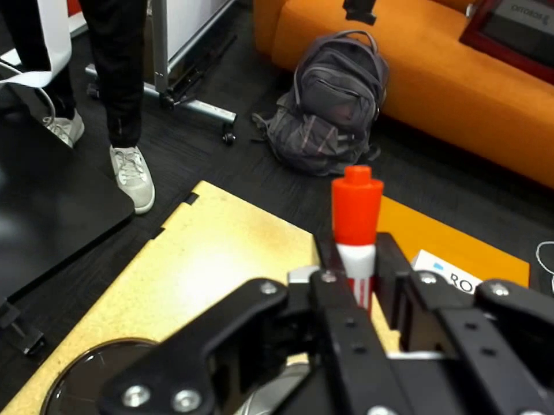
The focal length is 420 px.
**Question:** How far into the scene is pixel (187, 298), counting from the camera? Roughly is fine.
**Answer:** 16 inches

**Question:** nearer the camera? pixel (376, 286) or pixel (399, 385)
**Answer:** Pixel (399, 385)

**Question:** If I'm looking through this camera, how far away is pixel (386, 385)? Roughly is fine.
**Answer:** 3 inches

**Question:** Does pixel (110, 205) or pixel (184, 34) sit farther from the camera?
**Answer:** Pixel (184, 34)

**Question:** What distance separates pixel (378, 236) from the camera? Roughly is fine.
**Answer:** 6 inches

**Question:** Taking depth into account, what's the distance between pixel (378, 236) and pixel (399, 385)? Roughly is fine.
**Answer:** 4 inches

